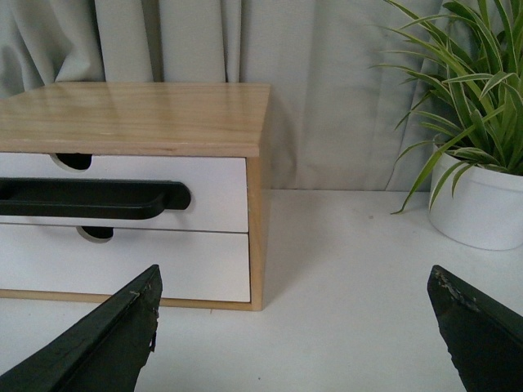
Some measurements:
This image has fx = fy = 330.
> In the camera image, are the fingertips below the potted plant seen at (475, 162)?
yes
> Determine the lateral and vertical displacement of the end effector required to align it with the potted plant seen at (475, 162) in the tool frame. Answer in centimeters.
27.5 centimeters to the right; 10.3 centimeters down
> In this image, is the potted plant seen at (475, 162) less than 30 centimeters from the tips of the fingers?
no
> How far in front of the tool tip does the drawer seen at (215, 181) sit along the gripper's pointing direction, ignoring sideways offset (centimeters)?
18.6 centimeters
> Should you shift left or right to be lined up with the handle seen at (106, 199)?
left
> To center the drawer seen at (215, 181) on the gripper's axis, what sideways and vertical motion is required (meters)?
0.050 meters to the left; 0.063 meters down
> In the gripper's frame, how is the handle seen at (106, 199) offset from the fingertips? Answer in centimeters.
15.1 centimeters to the left; 7.9 centimeters down; 18.1 centimeters forward
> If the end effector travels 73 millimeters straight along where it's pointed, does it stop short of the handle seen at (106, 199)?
yes
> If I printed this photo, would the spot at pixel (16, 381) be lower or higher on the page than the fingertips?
lower
